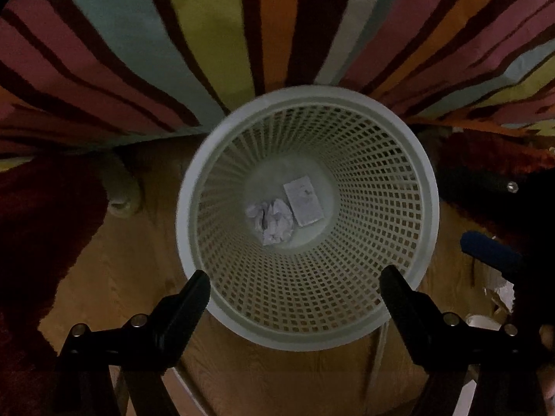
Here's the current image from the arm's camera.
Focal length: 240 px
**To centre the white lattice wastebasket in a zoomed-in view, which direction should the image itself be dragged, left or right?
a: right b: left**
b: left

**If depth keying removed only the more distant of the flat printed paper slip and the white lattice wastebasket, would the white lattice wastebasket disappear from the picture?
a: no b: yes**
a: no

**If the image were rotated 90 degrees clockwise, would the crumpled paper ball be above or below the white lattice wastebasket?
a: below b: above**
b: above

